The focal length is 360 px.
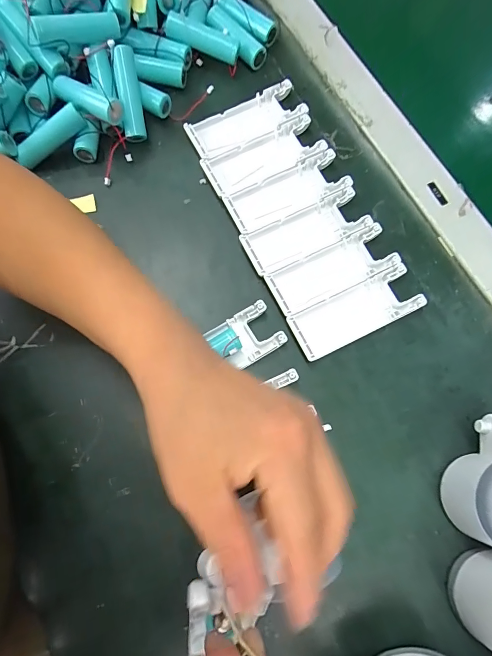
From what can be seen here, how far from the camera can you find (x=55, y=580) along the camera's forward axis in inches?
8.89

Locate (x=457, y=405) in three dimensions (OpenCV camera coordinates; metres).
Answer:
(0.159, 0.060, 0.280)

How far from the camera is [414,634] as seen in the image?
0.765 feet

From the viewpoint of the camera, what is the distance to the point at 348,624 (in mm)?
234

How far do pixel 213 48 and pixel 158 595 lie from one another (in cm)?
43.7

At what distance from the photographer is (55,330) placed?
283mm

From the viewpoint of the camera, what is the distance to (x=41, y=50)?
0.297 metres

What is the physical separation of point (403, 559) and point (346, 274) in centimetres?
21.3

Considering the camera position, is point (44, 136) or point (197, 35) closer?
point (44, 136)

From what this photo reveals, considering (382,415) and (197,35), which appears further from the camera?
(197,35)

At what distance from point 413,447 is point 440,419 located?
0.031m

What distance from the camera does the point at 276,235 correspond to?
310mm

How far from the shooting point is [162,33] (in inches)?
13.51

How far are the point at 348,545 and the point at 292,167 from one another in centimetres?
30.1

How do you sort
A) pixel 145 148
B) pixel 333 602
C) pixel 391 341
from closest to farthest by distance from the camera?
pixel 333 602 < pixel 391 341 < pixel 145 148

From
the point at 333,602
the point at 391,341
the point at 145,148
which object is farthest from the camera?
the point at 145,148

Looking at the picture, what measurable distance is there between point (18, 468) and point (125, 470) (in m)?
0.077

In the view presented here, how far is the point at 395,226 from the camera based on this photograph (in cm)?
31.9

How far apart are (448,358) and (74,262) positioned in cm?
27.4

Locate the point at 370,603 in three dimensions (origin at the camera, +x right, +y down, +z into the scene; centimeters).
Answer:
(8.4, 18.8, 23.8)

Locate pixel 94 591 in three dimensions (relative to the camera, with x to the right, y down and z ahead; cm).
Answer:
(-10.3, 17.9, 22.8)

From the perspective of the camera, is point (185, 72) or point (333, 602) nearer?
point (333, 602)

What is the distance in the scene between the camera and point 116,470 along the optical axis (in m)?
0.253
